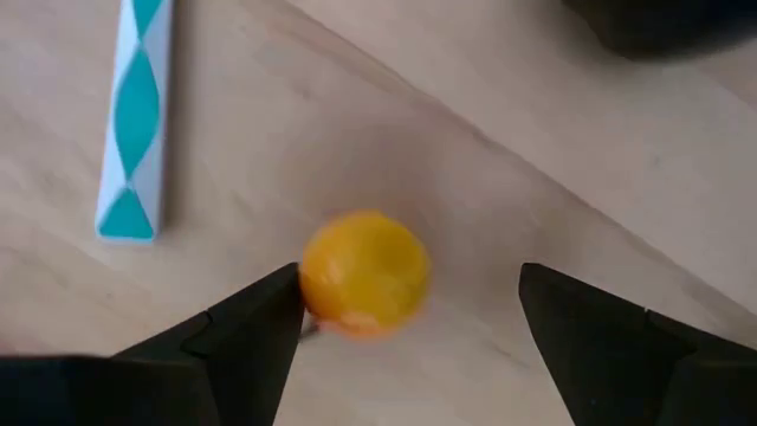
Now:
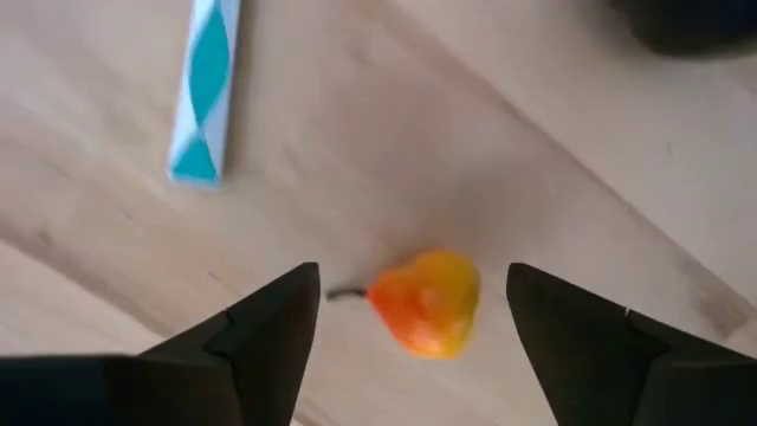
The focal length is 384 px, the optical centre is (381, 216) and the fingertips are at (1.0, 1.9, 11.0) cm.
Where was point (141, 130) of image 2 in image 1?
[71, 189]
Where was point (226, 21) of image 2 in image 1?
[152, 59]
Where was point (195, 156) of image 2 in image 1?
[126, 211]
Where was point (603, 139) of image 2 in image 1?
[583, 157]
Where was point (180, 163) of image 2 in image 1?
[109, 219]
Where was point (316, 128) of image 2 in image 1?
[266, 174]
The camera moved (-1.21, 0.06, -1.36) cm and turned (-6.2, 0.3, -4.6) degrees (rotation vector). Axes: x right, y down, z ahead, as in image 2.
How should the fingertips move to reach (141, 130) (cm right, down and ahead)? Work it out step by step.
Same point in image 1: (71, 189)
Lens distortion: small
Corrected for the turn = (71, 189) rotated by (6.2, -0.3, 4.6) degrees = (67, 121)
Shift in x = 67 - 141 = -74 px
Pixels from centre = 67 - 381 = -314 px
Depth = (focal length * move right - pixels from centre * move ahead) / shift = (384 * (-1.21) - (-314) * (-1.36)) / (-74) = (-464.64 - 427.04) / (-74) = -891.68 / (-74) = 12.0 cm
Right of the camera = (x - centre x) * depth / focal length = (141 - 381) * 12.0 / 384 = -7.5 cm
Down from the camera = (y - centre y) * depth / focal length = (130 - 216) * 12.0 / 384 = -2.7 cm
From the fingertips = (right, down, depth) - fingertips = (-7.5, -2.7, 12.0) - (1.0, 1.9, 11.0) = (-8.5, -4.6, 1.0) cm
Is that point where the fingertips would close? no
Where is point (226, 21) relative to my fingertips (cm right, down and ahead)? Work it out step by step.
Same point in image 1: (152, 59)
Lens distortion: small
Corrected for the turn = (152, 59) rotated by (6.2, -0.3, 4.6) degrees = (152, -12)
Shift in x = 152 - 226 = -74 px
Pixels from centre = 152 - 381 = -229 px
Depth = (focal length * move right - pixels from centre * move ahead) / shift = (384 * (-1.21) - (-229) * (-1.36)) / (-74) = (-464.64 - 311.44) / (-74) = -776.08 / (-74) = 10.5 cm
Right of the camera = (x - centre x) * depth / focal length = (226 - 381) * 10.5 / 384 = -4.2 cm
Down from the camera = (y - centre y) * depth / focal length = (21 - 216) * 10.5 / 384 = -5.3 cm
From the fingertips = (right, down, depth) - fingertips = (-4.2, -5.3, 10.5) - (1.0, 1.9, 11.0) = (-5.2, -7.2, -0.5) cm
Is that point where the fingertips would close? no
